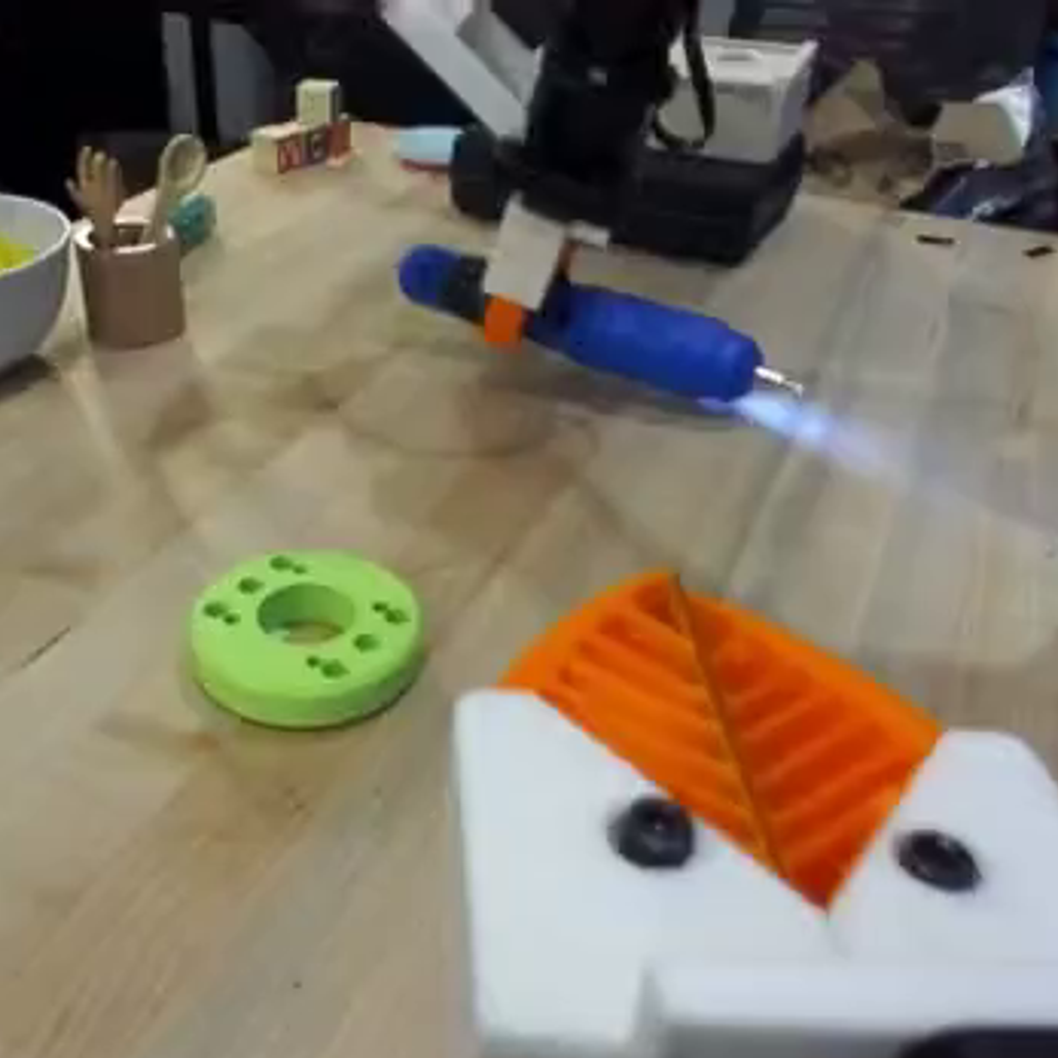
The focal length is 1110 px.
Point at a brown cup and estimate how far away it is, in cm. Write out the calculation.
Position in the image: (129, 275)
Edge pixels: (123, 221), (136, 345)
Span in pixels = sqrt((136 - 123)^2 + (345 - 221)^2) = 125 px
Actual span ≈ 7.1 cm
Distance from the camera = focal length * actual span / span in pixels = 1110 * 7.1 / 125 = 63.0 cm
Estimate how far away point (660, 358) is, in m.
0.601
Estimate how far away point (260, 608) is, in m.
0.427
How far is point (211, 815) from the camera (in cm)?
36.9
